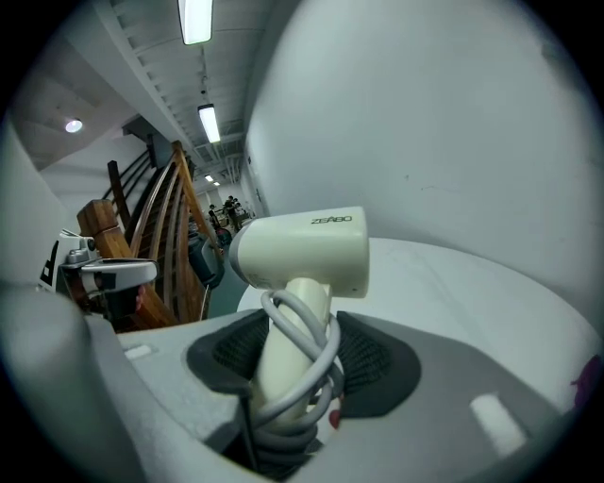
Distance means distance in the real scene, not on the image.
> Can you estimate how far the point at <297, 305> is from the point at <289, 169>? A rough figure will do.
~1.4 meters
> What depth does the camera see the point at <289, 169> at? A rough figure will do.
~1.3 meters
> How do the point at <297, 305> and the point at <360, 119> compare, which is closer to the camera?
The point at <297, 305>
